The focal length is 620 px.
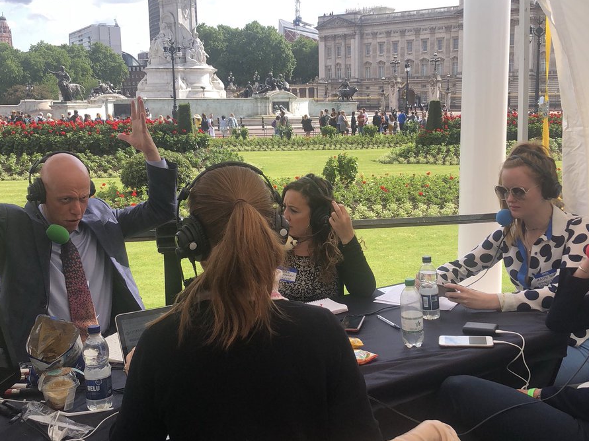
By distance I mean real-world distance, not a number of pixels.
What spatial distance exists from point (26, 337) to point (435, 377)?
5.26 ft

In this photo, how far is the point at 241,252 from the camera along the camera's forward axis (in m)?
1.23

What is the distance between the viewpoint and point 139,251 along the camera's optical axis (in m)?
7.45

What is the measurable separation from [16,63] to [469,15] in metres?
76.2

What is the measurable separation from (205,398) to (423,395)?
1.08m

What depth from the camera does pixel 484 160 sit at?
417cm

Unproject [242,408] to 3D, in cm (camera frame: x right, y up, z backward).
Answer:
(-10, -37, -122)

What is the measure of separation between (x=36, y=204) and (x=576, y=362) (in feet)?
7.71

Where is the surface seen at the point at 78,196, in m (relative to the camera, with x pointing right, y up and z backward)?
(-0.88, 0.10, -2.61)

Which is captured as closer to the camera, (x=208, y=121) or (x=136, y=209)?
(x=136, y=209)

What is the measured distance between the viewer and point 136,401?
1239 mm

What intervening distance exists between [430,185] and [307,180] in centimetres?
699

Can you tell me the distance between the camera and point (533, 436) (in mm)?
1899

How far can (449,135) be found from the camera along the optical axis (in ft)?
55.9

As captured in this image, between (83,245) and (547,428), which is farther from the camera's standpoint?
(83,245)

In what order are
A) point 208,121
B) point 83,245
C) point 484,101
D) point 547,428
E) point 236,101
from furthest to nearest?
point 236,101 > point 208,121 > point 484,101 > point 83,245 > point 547,428

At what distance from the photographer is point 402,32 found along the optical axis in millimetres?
73952

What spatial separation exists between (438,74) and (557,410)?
69246 millimetres

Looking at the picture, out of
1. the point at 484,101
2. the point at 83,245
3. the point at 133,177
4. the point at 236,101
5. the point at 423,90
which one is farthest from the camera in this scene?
the point at 423,90

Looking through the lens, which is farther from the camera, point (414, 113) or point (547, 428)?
point (414, 113)

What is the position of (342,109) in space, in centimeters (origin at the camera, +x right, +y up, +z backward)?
(344, 792, -4428)

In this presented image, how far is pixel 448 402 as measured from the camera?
212 cm

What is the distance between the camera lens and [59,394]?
1.78 meters
